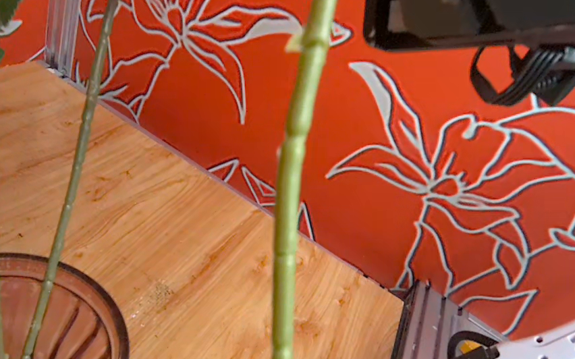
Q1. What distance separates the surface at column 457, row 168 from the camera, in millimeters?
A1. Close to 668 mm.

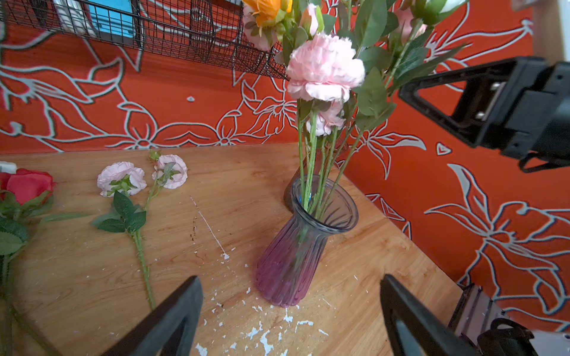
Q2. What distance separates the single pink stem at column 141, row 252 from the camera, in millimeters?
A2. Close to 345 mm.

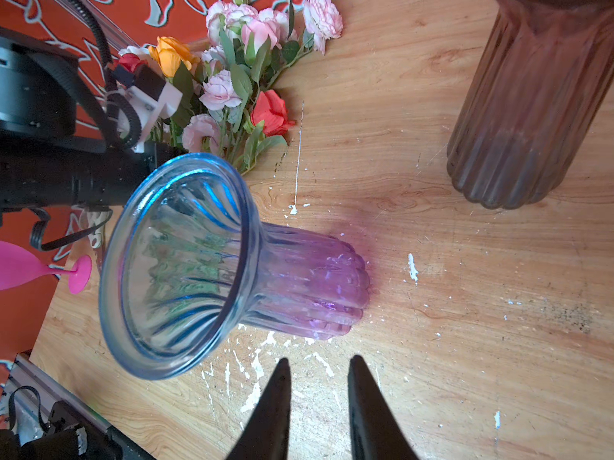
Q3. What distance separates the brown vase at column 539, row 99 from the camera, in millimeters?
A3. Close to 143 mm.

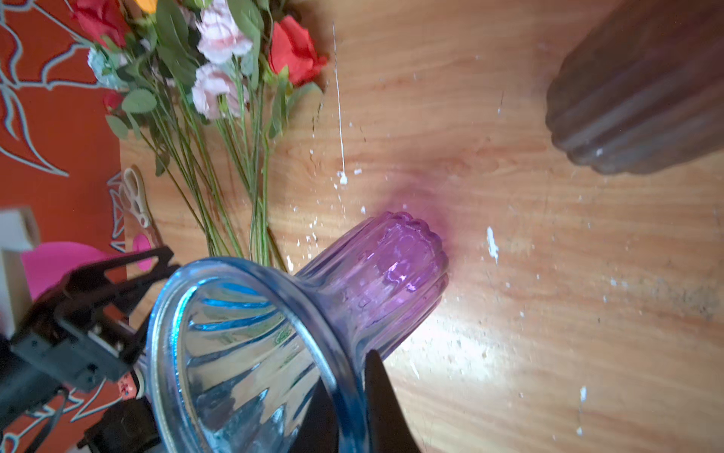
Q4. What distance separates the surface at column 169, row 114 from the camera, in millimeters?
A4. Close to 408 mm.

